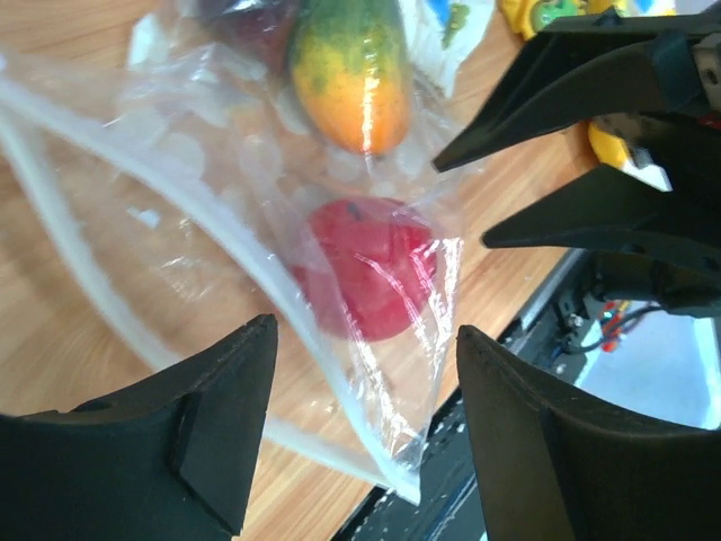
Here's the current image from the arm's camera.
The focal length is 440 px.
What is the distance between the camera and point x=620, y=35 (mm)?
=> The camera is 147 mm from point x=620, y=35.
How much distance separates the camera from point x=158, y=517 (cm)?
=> 7.1 cm from the camera.
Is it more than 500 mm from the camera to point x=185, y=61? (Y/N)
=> N
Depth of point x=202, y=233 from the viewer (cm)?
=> Roughly 22.7 cm.
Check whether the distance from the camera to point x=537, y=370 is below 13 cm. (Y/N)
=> Y
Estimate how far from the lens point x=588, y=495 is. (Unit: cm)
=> That's 6.1 cm.
